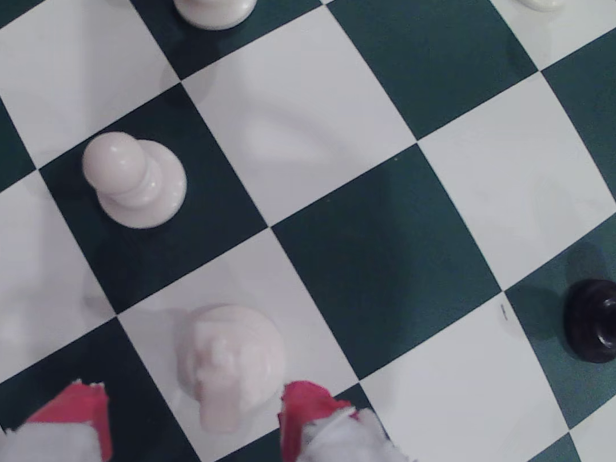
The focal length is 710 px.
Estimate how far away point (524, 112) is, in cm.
13.7
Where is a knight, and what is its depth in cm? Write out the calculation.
Location: (227, 357)
Endpoints: (207, 307), (255, 412)
Apparent span = √((255 − 207)² + (412 − 307)²) = 115 px
Actual span ≈ 2.3 cm
Depth = focal length × actual span / apparent span = 710 × 2.3 / 115 = 14.2 cm
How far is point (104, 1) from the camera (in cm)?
14.6
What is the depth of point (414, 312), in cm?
13.7
